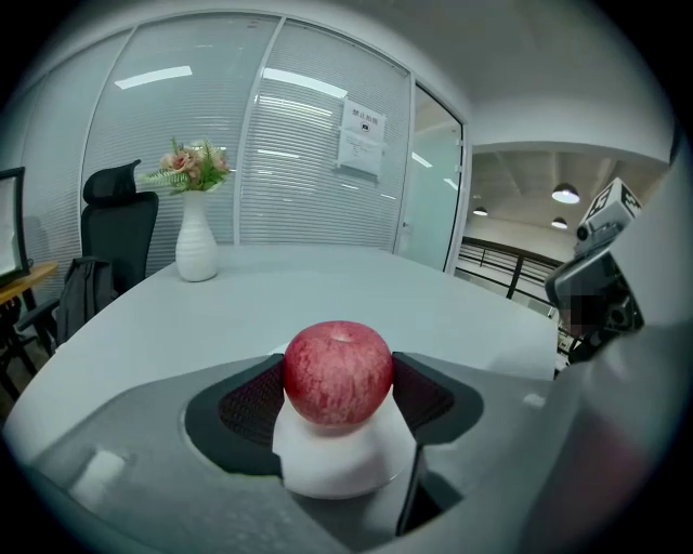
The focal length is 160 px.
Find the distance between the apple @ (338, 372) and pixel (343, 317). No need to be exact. Looks like 18 cm.
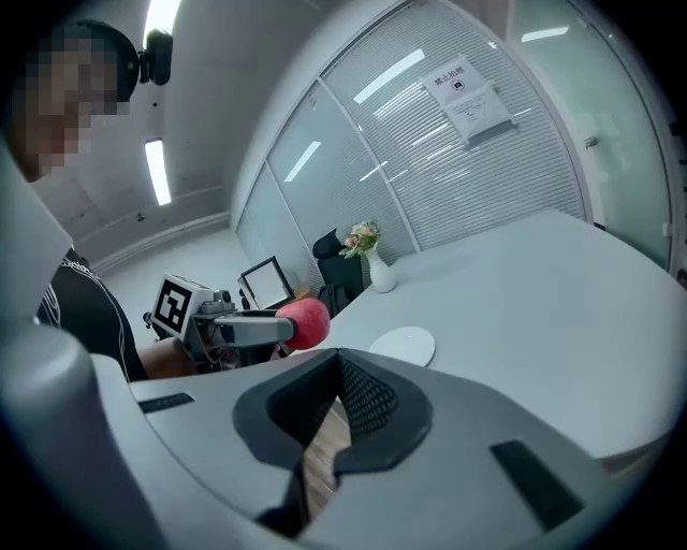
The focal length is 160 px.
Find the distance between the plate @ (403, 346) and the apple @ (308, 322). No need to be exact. Looks like 25 cm.
